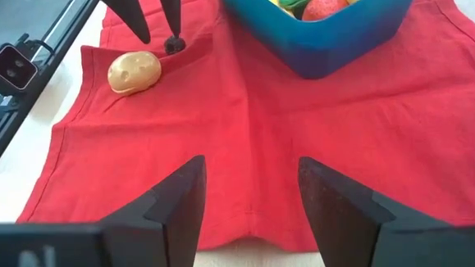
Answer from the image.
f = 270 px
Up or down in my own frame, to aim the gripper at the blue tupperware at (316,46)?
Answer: up
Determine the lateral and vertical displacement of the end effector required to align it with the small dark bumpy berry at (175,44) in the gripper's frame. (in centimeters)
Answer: left: 7 and up: 4
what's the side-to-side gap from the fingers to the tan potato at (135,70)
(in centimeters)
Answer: left: 11
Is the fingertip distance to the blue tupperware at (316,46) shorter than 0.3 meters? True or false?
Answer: true
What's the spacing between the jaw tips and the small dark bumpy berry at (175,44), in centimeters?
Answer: 24
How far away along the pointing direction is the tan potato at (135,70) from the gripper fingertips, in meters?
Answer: 0.18
